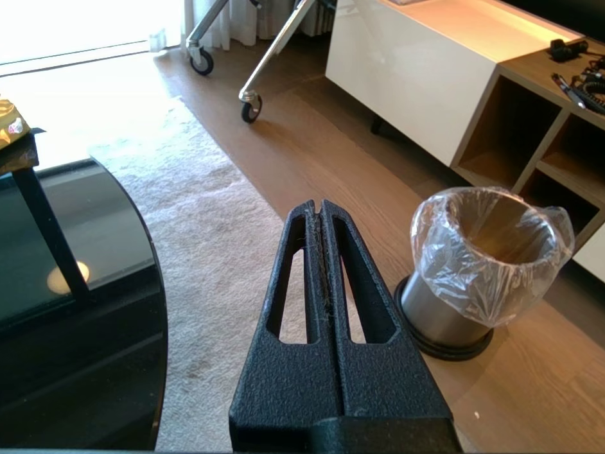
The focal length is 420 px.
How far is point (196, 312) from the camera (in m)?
0.934
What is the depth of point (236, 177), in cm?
126.9
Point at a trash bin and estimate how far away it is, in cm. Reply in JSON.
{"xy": [494, 243], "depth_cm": 84.0}
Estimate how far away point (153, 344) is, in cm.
37.8
